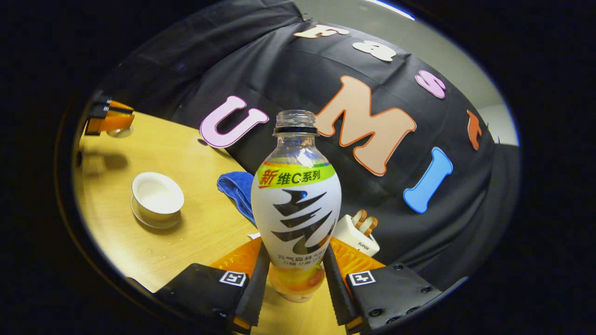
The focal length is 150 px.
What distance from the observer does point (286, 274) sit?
0.357 feet

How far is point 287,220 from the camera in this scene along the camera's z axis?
8.6cm

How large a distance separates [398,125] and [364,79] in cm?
32.8

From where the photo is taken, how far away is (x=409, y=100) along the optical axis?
0.55m

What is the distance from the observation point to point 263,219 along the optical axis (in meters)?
0.09

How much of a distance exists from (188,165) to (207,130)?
38.4cm

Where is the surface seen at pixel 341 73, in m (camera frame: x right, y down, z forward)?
(0.230, -0.597, 0.621)

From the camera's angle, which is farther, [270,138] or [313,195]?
[270,138]

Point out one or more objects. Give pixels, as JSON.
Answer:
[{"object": "teacup", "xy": [157, 197]}, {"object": "uncapped water bottle", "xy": [296, 204]}]

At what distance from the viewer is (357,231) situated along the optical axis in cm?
38.2

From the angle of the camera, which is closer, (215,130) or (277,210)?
(277,210)

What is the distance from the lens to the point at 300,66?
68.3 cm

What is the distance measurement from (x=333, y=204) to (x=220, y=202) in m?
0.44

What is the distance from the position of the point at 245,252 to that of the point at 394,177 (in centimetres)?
71.3

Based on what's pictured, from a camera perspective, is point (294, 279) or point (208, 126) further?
point (208, 126)

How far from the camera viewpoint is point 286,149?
10.1 centimetres

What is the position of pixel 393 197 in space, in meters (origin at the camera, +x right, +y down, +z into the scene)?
(0.462, 0.146, 0.615)

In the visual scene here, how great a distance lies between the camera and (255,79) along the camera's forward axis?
751 mm
